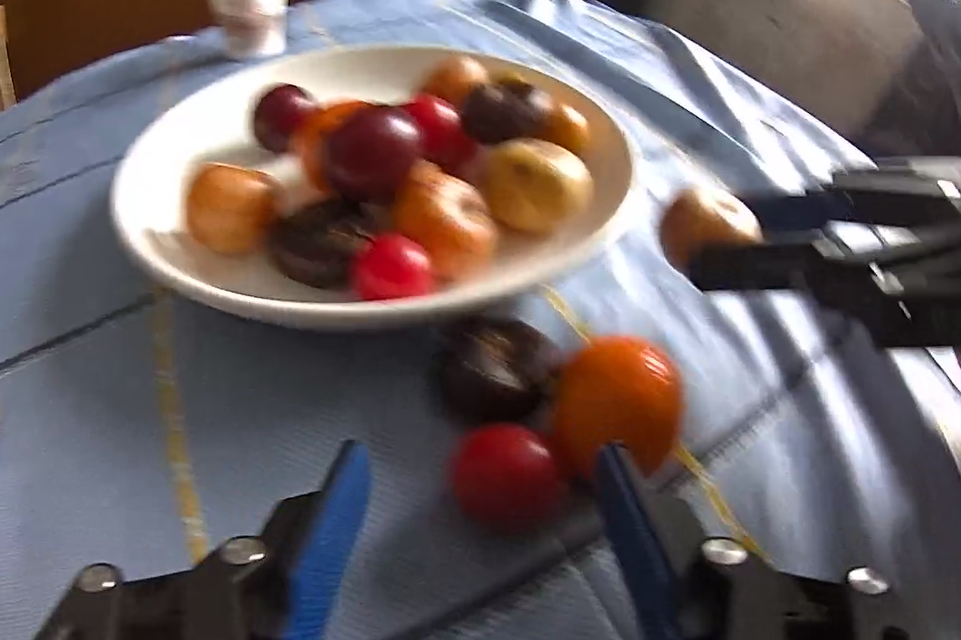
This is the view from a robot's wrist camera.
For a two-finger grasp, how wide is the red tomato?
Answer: The red tomato is approximately 0.030 m in width.
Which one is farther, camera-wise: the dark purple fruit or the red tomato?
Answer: Of the dark purple fruit and the red tomato, the one farther from the camera is the dark purple fruit.
